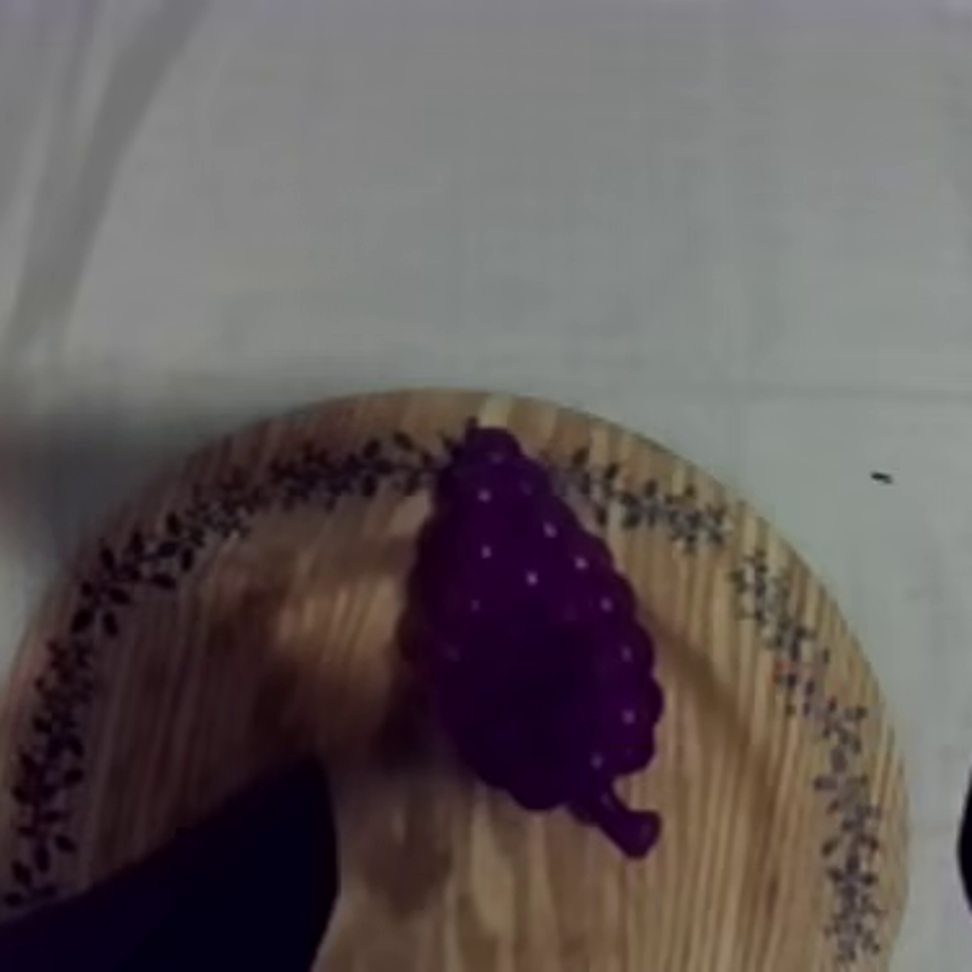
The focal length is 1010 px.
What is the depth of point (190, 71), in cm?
37.4
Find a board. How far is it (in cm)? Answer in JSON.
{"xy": [148, 676], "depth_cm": 32.0}
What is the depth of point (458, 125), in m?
0.397
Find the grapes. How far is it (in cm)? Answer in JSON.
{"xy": [531, 634], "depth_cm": 34.7}
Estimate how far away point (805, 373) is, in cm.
39.9
